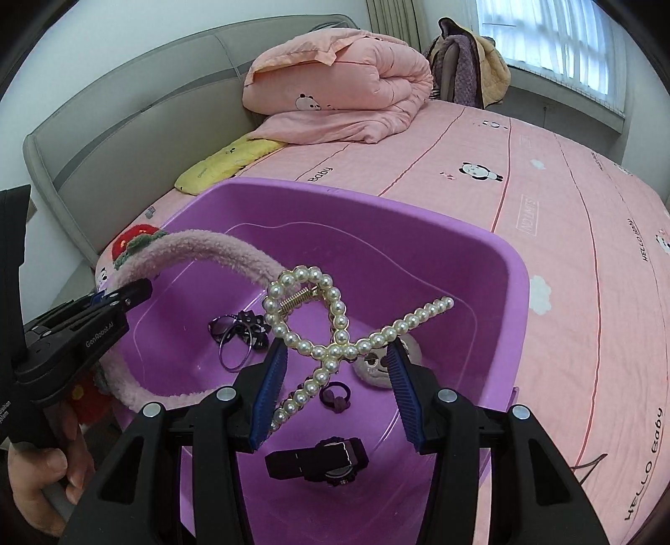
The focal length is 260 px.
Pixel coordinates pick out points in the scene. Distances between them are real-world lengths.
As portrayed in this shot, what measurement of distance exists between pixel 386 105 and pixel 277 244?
2.442 ft

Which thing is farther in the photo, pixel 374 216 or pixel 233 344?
pixel 233 344

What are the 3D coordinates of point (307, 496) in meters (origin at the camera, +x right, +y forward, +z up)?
(-0.031, 0.207, -0.226)

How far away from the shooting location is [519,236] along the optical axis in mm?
393

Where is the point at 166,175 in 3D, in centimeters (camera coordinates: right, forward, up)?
(-65.6, 76.4, 42.9)

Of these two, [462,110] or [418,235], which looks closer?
[418,235]

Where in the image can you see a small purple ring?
(335, 396)

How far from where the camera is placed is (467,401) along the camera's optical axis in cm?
7.1

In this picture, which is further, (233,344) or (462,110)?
(462,110)

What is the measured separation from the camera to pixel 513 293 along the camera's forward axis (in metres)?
0.124

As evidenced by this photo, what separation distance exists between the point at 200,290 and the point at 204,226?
8.8cm

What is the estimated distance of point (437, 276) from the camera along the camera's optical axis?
0.667 feet

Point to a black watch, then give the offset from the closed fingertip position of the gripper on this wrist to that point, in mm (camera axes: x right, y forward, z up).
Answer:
(318, 459), offset (-15, 38, -98)

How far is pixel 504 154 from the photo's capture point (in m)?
0.621

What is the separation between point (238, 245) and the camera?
0.178 meters

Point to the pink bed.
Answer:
(586, 294)

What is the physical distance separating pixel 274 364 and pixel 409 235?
14.8cm

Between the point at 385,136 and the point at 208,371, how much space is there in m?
0.826

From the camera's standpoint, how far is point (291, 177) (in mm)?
670

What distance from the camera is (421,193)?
51.6cm

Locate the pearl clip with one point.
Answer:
[331,331]
